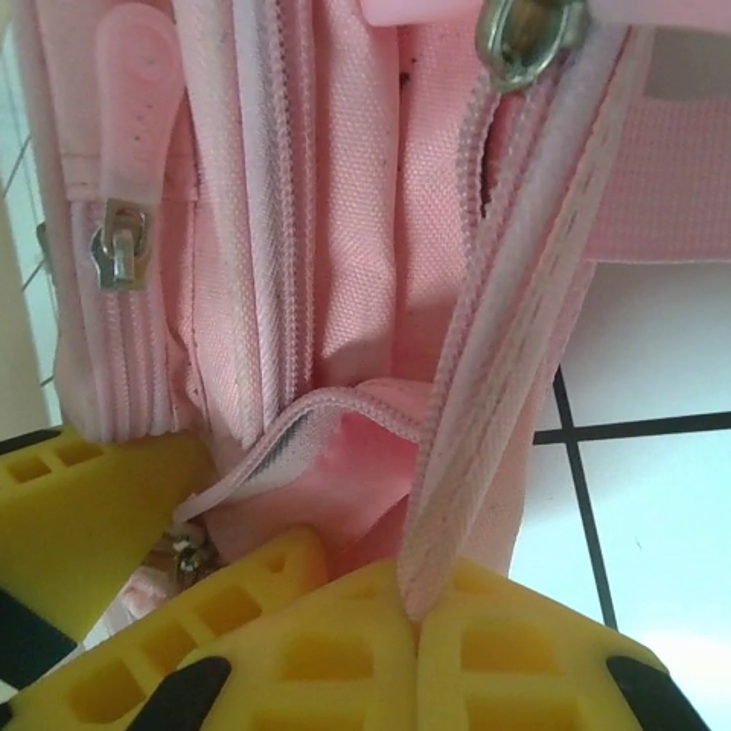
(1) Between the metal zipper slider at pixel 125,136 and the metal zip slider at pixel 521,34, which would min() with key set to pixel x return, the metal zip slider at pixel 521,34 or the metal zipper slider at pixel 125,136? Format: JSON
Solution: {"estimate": "the metal zipper slider"}
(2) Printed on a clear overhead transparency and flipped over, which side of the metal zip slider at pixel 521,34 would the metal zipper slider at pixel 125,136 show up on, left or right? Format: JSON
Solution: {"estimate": "right"}
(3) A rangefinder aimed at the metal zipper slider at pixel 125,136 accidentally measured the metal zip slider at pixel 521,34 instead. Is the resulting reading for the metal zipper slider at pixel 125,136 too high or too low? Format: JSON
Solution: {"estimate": "too low"}
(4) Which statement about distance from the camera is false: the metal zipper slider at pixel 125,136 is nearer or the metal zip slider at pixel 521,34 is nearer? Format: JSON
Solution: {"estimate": "the metal zipper slider is nearer"}
